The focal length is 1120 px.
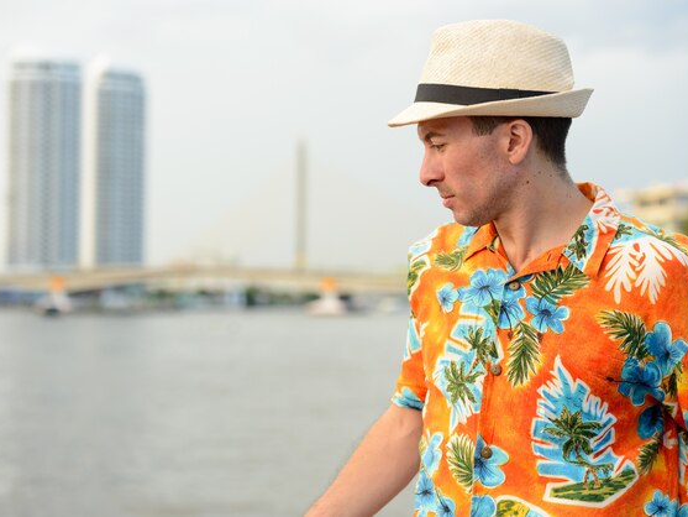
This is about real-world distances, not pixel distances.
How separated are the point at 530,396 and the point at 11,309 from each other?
2241 inches

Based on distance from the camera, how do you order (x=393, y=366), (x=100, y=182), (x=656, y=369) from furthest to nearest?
(x=100, y=182) > (x=393, y=366) > (x=656, y=369)

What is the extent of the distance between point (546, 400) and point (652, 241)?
16cm

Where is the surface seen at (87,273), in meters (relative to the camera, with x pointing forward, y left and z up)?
(43.71, 9.99, -0.60)

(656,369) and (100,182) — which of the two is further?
(100,182)

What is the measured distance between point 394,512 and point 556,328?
5.98 m

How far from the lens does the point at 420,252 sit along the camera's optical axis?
107 cm

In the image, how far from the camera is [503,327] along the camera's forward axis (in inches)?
38.2

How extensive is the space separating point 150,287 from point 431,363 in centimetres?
6083

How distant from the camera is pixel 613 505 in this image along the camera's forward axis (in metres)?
0.92

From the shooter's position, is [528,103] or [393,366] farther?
[393,366]

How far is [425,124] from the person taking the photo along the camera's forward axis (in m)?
0.97

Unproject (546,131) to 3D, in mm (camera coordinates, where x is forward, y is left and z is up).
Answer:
(970, -175, 109)

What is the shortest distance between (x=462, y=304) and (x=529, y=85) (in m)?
0.20

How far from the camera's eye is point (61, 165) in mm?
78862

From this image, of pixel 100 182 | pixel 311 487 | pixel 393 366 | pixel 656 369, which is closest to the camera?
pixel 656 369

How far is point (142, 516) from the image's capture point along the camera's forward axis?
7.84m

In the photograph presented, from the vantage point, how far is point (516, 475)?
0.94m

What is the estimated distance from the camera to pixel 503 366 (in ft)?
3.15

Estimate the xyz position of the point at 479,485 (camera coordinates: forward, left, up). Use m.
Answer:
(0.96, -0.12, -0.19)

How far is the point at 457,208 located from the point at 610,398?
0.68ft

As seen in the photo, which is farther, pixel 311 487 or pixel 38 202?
pixel 38 202

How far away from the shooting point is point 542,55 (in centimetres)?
96
